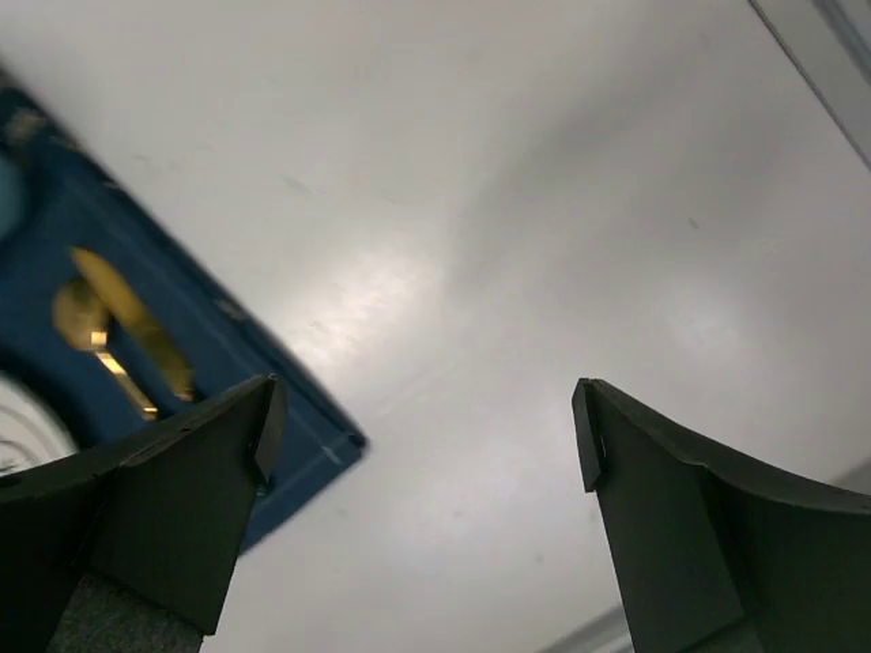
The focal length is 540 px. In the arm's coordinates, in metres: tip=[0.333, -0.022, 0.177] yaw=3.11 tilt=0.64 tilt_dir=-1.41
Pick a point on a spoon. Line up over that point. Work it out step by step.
Spoon: at (79, 312)
Spot straight below the gripper: (480, 288)
Error right in the picture ≈ -0.252 m
Error up in the picture ≈ -0.018 m
Picture right, in the arm's axes = (cos(yaw), sin(yaw)) = (cos(3.11), sin(3.11)) = (-1.000, 0.032)
Picture up, in the arm's axes = (-sin(yaw), cos(yaw)) = (-0.032, -1.000)
Move = error right * picture right + error up * picture up = -0.252 * (-1.000, 0.032) + (-0.018) * (-0.032, -1.000) = (0.253, 0.010) m
Target = tip + move = (0.333, -0.022) + (0.253, 0.010) = (0.586, -0.012) m
Length of the move = sqrt(0.253^2 + 0.010^2) = 0.253 m
Lined up already (within 0.02 m)? 0.253 >= 0.02, so no
